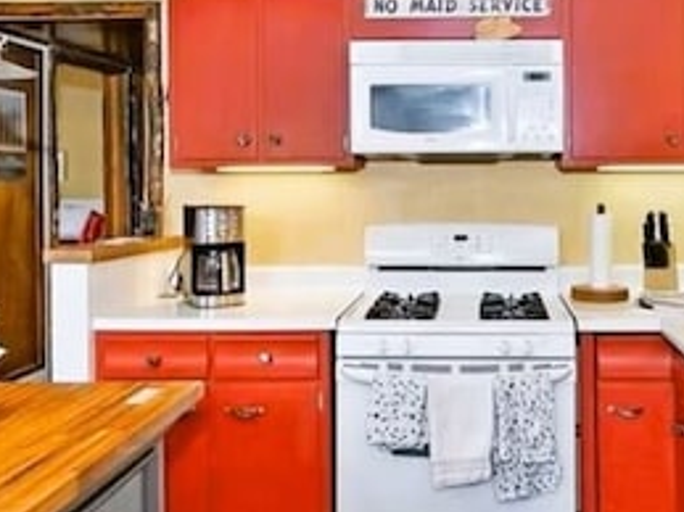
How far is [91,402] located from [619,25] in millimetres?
2180

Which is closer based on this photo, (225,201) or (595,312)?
(595,312)

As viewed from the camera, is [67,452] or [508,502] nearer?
[67,452]

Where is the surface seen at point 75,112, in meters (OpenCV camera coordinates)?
(-1.42, -0.79, 5.54)

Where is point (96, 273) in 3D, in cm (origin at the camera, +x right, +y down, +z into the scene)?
(-78, 5, 332)

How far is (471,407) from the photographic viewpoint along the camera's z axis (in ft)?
9.85

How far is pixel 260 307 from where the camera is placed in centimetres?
343

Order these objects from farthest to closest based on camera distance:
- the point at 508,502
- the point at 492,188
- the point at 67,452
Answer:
1. the point at 492,188
2. the point at 508,502
3. the point at 67,452

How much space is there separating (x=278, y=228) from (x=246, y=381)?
0.83 metres

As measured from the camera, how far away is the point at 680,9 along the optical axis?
3.25 meters

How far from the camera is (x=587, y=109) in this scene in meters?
3.31

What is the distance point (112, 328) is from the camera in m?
3.32

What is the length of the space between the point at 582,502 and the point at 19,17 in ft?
9.36

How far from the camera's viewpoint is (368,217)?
3838 mm

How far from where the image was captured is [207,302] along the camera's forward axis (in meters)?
3.49

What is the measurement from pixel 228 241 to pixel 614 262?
1469mm

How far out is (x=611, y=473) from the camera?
10.1ft

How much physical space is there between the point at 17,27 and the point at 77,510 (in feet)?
9.95

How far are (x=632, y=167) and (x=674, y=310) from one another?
64 cm

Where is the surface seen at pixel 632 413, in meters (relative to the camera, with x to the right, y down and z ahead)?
(0.93, 0.51, 3.04)

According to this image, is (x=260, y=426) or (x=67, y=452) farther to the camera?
(x=260, y=426)

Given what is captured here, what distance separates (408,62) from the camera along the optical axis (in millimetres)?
3313

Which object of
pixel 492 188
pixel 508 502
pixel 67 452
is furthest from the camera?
pixel 492 188
